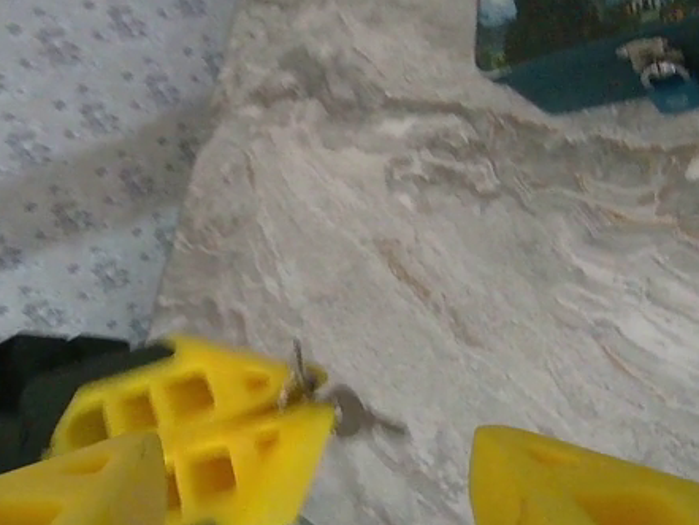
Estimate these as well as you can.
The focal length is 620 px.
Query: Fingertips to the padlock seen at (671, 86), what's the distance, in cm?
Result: 30.9 cm.
